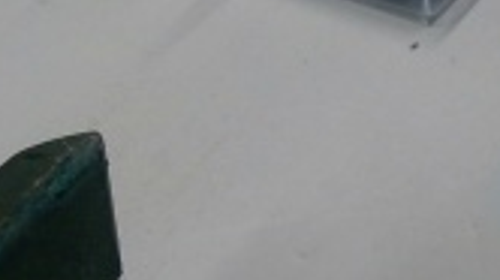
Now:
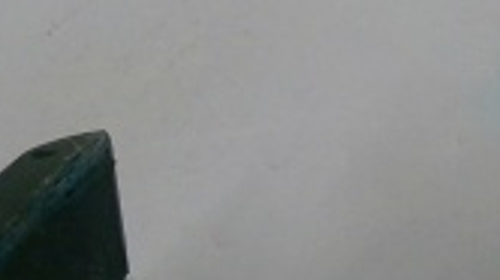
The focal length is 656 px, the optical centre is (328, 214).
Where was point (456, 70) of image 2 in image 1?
[469, 158]
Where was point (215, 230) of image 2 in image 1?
out of view
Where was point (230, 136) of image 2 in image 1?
[261, 226]
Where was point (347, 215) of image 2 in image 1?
out of view
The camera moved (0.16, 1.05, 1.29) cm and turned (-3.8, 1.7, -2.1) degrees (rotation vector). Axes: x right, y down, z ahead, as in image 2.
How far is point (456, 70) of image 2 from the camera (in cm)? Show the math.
In image 1: (469, 158)
Lens distortion: small
Corrected for the turn = (469, 158) rotated by (3.8, -1.7, 2.1) degrees = (453, 119)
Disparity in y = 119 − 70 = 49 px
Pixels from centre = 119 − 214 = -95 px
Depth = (focal length × move down − pixels from centre × move ahead) ÷ disparity = (656 × 1.05 − (-95) × 1.29) ÷ 49 = (688.8 − (-122.55)) ÷ 49 = 811.35 ÷ 49 = 16.6 cm
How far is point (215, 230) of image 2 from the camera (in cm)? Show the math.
In image 1: out of view, so can't triangulate
Depth ≈ 15.7 cm
